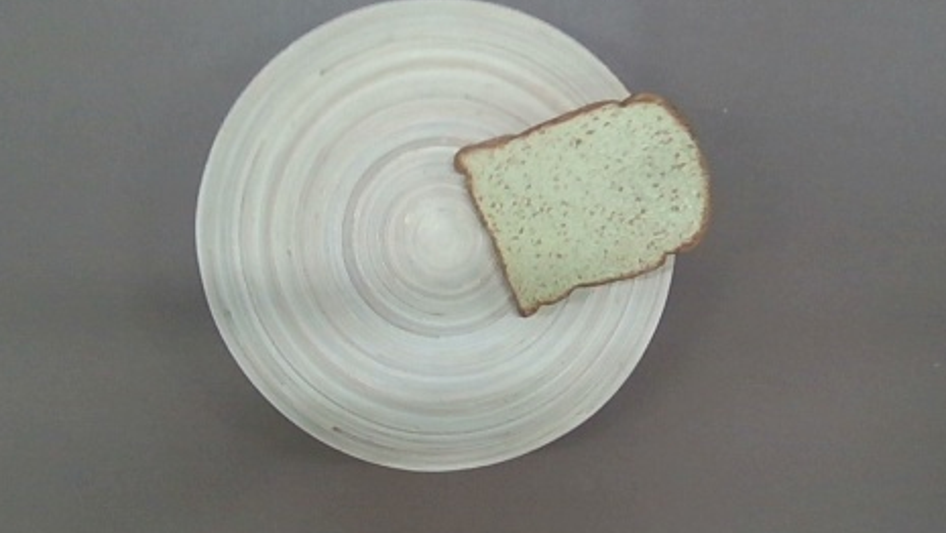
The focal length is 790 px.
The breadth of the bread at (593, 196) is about fourteen centimetres.
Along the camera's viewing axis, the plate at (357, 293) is fifty-two centimetres out.
